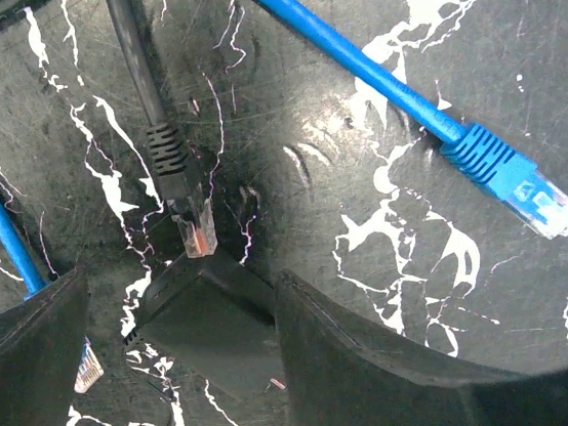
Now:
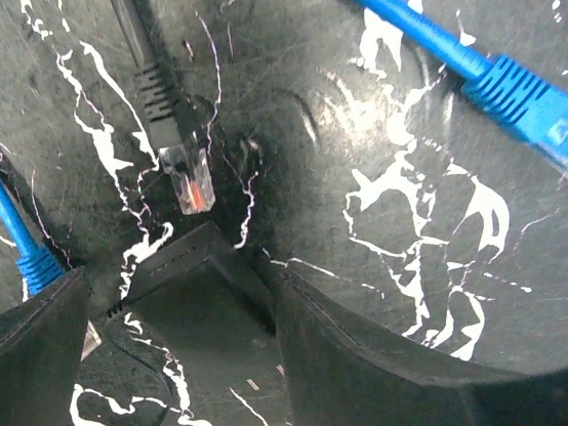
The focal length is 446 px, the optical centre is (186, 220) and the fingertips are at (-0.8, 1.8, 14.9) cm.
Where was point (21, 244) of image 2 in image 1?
[28, 279]
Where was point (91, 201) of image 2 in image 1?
[97, 240]
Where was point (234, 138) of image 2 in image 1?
[234, 185]
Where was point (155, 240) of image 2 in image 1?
[157, 276]
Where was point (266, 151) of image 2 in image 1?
[263, 197]
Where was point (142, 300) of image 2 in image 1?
[143, 326]
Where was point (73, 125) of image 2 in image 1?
[83, 170]
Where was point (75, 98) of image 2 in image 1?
[86, 146]
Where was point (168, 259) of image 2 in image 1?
[170, 280]
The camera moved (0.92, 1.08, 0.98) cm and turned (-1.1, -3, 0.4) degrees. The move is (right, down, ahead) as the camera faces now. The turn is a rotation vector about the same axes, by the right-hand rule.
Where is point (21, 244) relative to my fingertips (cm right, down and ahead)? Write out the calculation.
In image 1: (28, 279)
Lens distortion: small
Corrected for the turn = (28, 279) rotated by (1.1, 3, -0.4) degrees = (55, 270)
Parallax in x = 55 - 21 = 34 px
Pixels from centre = 55 - 186 = -131 px
Depth = (focal length * move right - pixels from centre * move ahead) / parallax = (446 * 0.92 - (-131) * 0.98) / 34 = (410.32 - (-128.38)) / 34 = 538.7 / 34 = 15.8 cm
Right of the camera = (x - centre x) * depth / focal length = (21 - 186) * 15.8 / 446 = -5.8 cm
Down from the camera = (y - centre y) * depth / focal length = (244 - 220) * 15.8 / 446 = 0.9 cm
From the fingertips = (right, down, depth) - fingertips = (-5.8, 0.9, 15.8) - (-0.8, 1.8, 14.9) = (-5.0, -0.9, 0.9) cm
If I closed now, would that point be between the fingertips? no
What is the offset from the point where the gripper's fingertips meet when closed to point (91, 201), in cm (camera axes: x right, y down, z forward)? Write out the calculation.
In image 1: (97, 240)
Lens distortion: small
Corrected for the turn = (97, 240) rotated by (1.1, 3, -0.4) degrees = (121, 232)
Parallax in y = 232 - 201 = 31 px
Pixels from centre = 232 - 220 = 12 px
Depth = (focal length * move down - pixels from centre * move ahead) / parallax = (446 * 1.08 - 12 * 0.98) / 31 = (481.68 - 11.76) / 31 = 469.92 / 31 = 15.2 cm
Right of the camera = (x - centre x) * depth / focal length = (91 - 186) * 15.2 / 446 = -3.2 cm
Down from the camera = (y - centre y) * depth / focal length = (201 - 220) * 15.2 / 446 = -0.6 cm
From the fingertips = (right, down, depth) - fingertips = (-3.2, -0.6, 15.2) - (-0.8, 1.8, 14.9) = (-2.4, -2.4, 0.3) cm
If I closed now, would that point be between the fingertips? no
